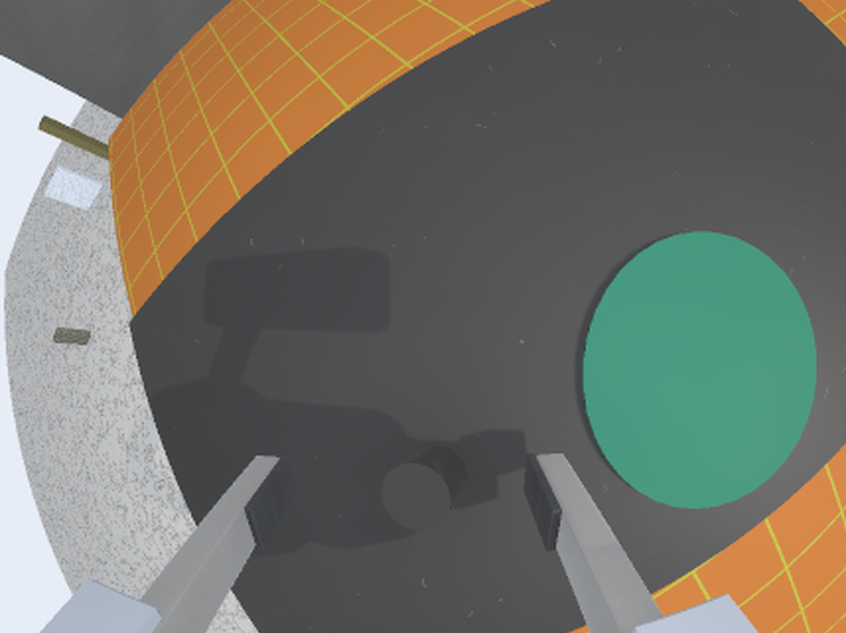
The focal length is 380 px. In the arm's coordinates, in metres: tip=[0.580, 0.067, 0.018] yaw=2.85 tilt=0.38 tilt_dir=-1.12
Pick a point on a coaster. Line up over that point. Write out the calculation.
Coaster: pixel (699, 369)
Going straight down, the gripper lands at: (408, 475)
Error right in the image ≈ 0.094 m
Error up in the image ≈ 0.026 m
Image right, in the arm's axes = (cos(yaw), sin(yaw)) = (cos(2.85), sin(2.85)) = (-0.958, 0.287)
Image up, in the arm's axes = (-sin(yaw), cos(yaw)) = (-0.287, -0.958)
Move = error right × image right + error up × image up = 0.094 × (-0.958, 0.287) + 0.026 × (-0.287, -0.958) = (-0.098, 0.002) m
New position = tip + move = (0.580, 0.067) + (-0.098, 0.002) = (0.482, 0.069) m
Length of the move = √((-0.098)² + 0.002²) = 0.098 m
Lined up already (within 0.02 m)? 0.098 ≥ 0.02, so no
